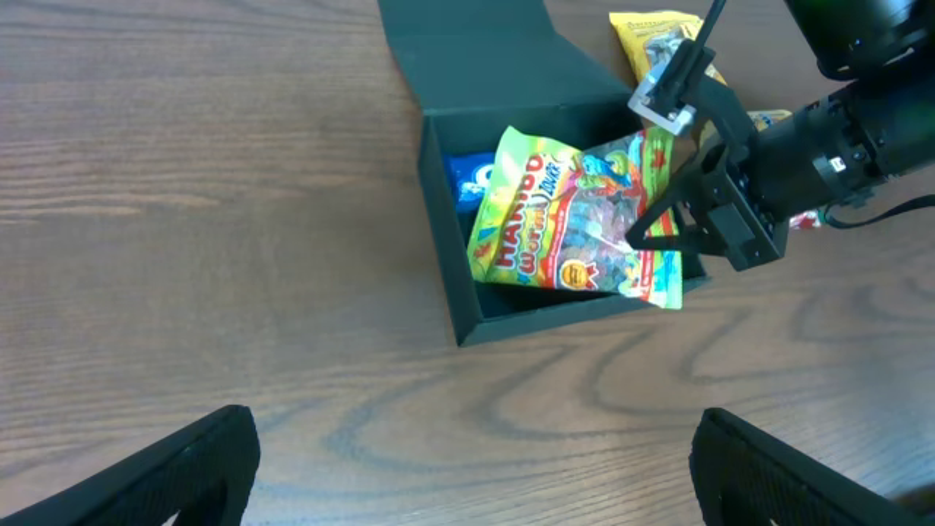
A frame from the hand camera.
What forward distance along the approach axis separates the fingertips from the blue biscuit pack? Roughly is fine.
~35 cm
